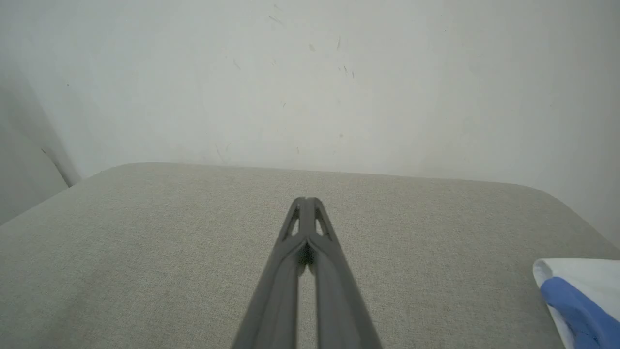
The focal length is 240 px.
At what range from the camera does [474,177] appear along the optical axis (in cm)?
62.7

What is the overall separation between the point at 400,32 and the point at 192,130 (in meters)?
0.64

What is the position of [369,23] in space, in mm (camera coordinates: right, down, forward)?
(131, -322, 506)

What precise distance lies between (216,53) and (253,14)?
14.0 cm

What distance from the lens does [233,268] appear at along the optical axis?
29.3cm

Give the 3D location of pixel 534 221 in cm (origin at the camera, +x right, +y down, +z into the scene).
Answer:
(34.7, 7.4, 35.1)

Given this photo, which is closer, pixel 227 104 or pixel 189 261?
pixel 189 261

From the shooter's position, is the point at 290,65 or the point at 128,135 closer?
the point at 290,65

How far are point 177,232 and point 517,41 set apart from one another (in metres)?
0.72

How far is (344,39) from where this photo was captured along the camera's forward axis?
53.2cm

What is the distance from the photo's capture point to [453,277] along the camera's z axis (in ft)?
0.86

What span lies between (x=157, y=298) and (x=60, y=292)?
135 mm

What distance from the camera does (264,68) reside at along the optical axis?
607mm

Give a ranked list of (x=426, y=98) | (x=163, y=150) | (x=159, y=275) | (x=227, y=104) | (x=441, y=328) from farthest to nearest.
(x=163, y=150) → (x=227, y=104) → (x=426, y=98) → (x=159, y=275) → (x=441, y=328)

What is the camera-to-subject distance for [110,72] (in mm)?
715

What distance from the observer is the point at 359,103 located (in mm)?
599

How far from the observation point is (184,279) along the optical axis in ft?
0.93
